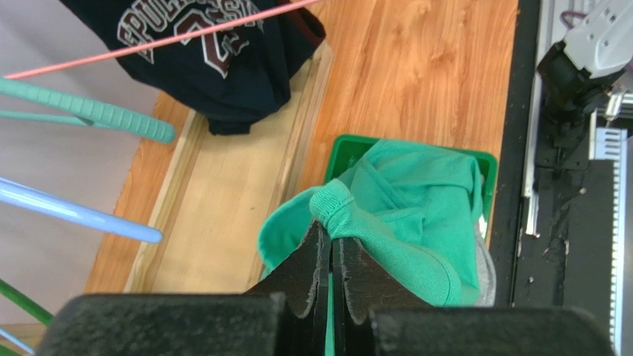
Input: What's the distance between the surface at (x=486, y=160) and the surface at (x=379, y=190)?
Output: 0.174 metres
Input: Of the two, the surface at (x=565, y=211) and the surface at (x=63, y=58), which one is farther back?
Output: The surface at (x=63, y=58)
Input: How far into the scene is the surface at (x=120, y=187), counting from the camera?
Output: 0.801 metres
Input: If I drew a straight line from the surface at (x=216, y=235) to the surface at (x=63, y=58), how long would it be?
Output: 0.392 metres
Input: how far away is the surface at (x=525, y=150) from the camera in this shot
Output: 0.585 metres
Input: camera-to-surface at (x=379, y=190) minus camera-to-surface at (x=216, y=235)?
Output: -0.212 metres
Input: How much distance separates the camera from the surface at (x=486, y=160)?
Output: 0.534 metres
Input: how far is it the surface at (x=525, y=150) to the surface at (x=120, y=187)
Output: 0.763 metres
